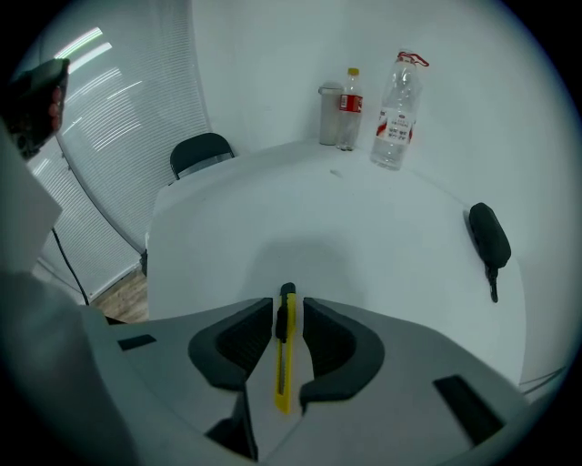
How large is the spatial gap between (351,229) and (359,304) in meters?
0.101

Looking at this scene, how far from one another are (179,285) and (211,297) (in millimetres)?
54

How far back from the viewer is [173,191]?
1.006ft

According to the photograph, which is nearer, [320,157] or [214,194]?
[214,194]

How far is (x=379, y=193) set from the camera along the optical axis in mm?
246

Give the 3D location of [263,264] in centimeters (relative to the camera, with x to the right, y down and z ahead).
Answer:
(-3.3, 4.0, 15.9)

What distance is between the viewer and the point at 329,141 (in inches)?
17.41

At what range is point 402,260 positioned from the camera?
0.148 meters

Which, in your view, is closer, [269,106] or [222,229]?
[222,229]

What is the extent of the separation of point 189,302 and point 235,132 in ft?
4.021

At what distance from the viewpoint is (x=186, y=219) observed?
22.1 cm

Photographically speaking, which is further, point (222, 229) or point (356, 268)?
point (222, 229)

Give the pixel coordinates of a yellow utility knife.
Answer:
[285, 345]

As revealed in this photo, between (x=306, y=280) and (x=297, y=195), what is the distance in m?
0.158

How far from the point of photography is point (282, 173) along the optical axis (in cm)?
30.9

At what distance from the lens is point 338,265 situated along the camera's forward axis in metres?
0.153

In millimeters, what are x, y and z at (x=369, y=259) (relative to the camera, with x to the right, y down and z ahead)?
(96, 36, 154)

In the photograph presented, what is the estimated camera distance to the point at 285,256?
0.540ft
